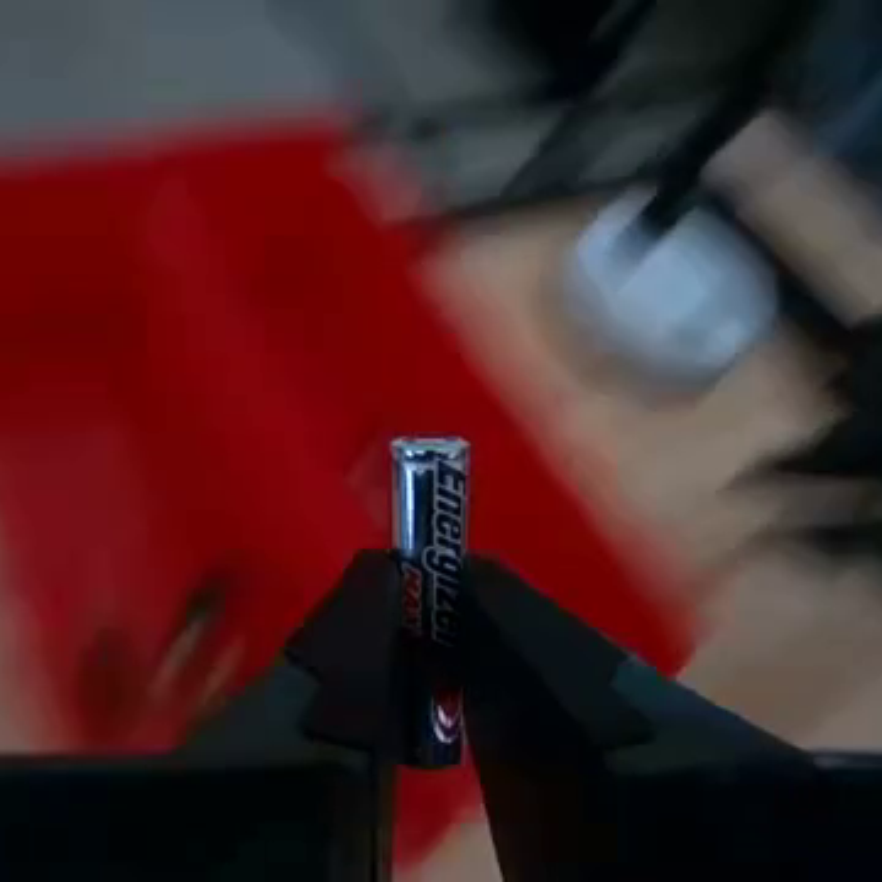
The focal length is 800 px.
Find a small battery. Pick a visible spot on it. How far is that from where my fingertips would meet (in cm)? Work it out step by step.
Where the fingertips would meet: pixel (422, 586), depth ≈ 11.0 cm
Small battery: pixel (427, 456), depth ≈ 9.3 cm
Ahead = object depth − fingertip depth = 9.3 − 11.0 = -1.7 cm
Right of the fingertips ≈ -0.1 cm
Down from the fingertips ≈ -1.8 cm
Straight-line distance = √(ahead² + right² + down²) = √((-1.7)² + (-0.1)² + (-1.8)²) = 2.5 cm
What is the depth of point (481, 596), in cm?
8.9
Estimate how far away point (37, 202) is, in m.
0.32
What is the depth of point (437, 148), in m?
2.02
